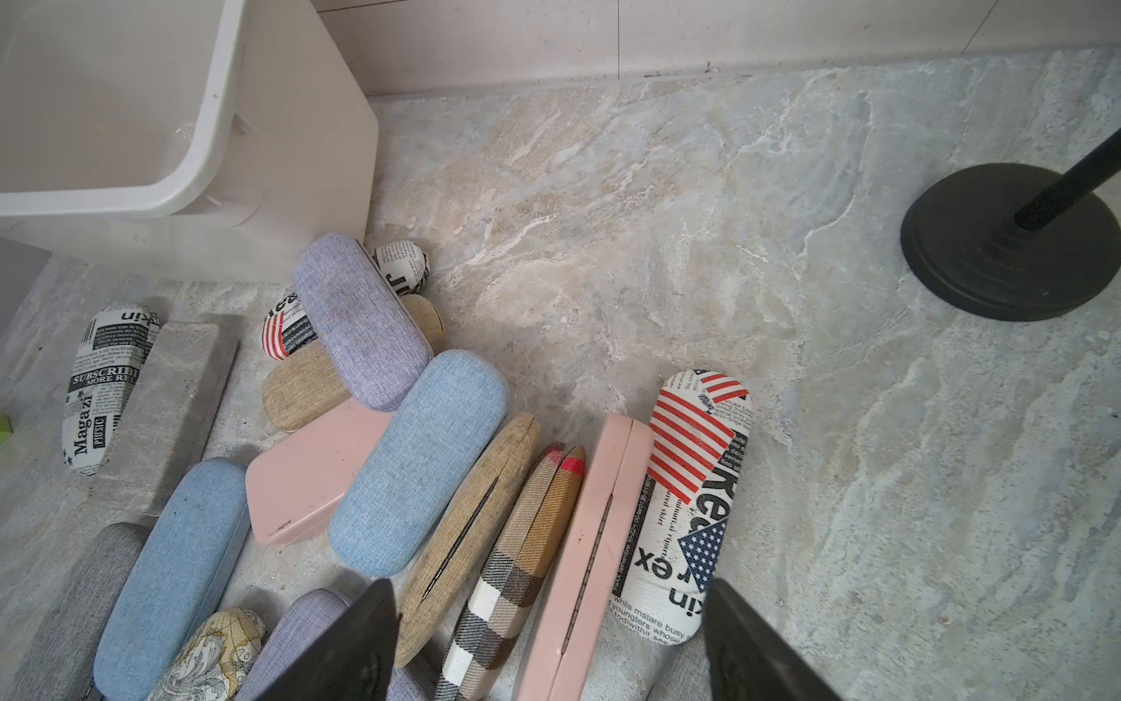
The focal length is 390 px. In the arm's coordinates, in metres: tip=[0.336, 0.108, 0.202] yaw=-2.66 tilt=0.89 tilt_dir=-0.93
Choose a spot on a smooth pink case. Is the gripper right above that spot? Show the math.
Smooth pink case: pixel (597, 534)
Going straight down, the gripper lands at: (591, 575)
Gap right in the picture ≈ 0.004 m
Gap up in the picture ≈ 0.018 m
Picture right, in the arm's axes = (cos(yaw), sin(yaw)) = (cos(-2.66), sin(-2.66)) = (-0.886, -0.463)
Picture up, in the arm's axes = (-sin(yaw), cos(yaw)) = (0.463, -0.886)
Move = gap right · picture right + gap up · picture up = 0.004 · (-0.886, -0.463) + 0.018 · (0.463, -0.886) = (0.005, -0.018) m
Target = tip + move = (0.336, 0.108) + (0.005, -0.018) = (0.341, 0.090) m
Distance to move = √(0.005² + (-0.018)²) = 0.019 m
Lined up (within 0.02 m)? 0.019 < 0.02, so yes
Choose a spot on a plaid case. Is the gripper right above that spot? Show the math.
Plaid case: pixel (515, 564)
Going straight down, the gripper lands at: (591, 575)
Gap right in the picture ≈ -0.044 m
Gap up in the picture ≈ 0.005 m
Picture right, in the arm's axes = (cos(yaw), sin(yaw)) = (cos(-2.66), sin(-2.66)) = (-0.886, -0.463)
Picture up, in the arm's axes = (-sin(yaw), cos(yaw)) = (0.463, -0.886)
Move = gap right · picture right + gap up · picture up = -0.044 · (-0.886, -0.463) + 0.005 · (0.463, -0.886) = (0.041, 0.016) m
Target = tip + move = (0.336, 0.108) + (0.041, 0.016) = (0.377, 0.124) m
Distance to move = √(0.041² + 0.016²) = 0.044 m
Lined up (within 0.02 m)? 0.044 ≥ 0.02, so no
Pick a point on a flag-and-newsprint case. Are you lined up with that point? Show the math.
Flag-and-newsprint case: pixel (685, 505)
Going straight down, the gripper lands at: (591, 575)
Gap right in the picture ≈ 0.054 m
Gap up in the picture ≈ 0.035 m
Picture right, in the arm's axes = (cos(yaw), sin(yaw)) = (cos(-2.66), sin(-2.66)) = (-0.886, -0.463)
Picture up, in the arm's axes = (-sin(yaw), cos(yaw)) = (0.463, -0.886)
Move = gap right · picture right + gap up · picture up = 0.054 · (-0.886, -0.463) + 0.035 · (0.463, -0.886) = (-0.032, -0.056) m
Target = tip + move = (0.336, 0.108) + (-0.032, -0.056) = (0.304, 0.052) m
Distance to move = √((-0.032)² + (-0.056)²) = 0.064 m
Lined up (within 0.02 m)? 0.064 ≥ 0.02, so no
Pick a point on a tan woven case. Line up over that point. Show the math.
Tan woven case: pixel (470, 528)
Going straight down, the gripper lands at: (591, 575)
Gap right in the picture ≈ -0.072 m
Gap up in the picture ≈ 0.022 m
Picture right, in the arm's axes = (cos(yaw), sin(yaw)) = (cos(-2.66), sin(-2.66)) = (-0.886, -0.463)
Picture up, in the arm's axes = (-sin(yaw), cos(yaw)) = (0.463, -0.886)
Move = gap right · picture right + gap up · picture up = -0.072 · (-0.886, -0.463) + 0.022 · (0.463, -0.886) = (0.074, 0.014) m
Target = tip + move = (0.336, 0.108) + (0.074, 0.014) = (0.410, 0.122) m
Distance to move = √(0.074² + 0.014²) = 0.075 m
Lined up before moving (within 0.02 m)? 0.075 ≥ 0.02, so no
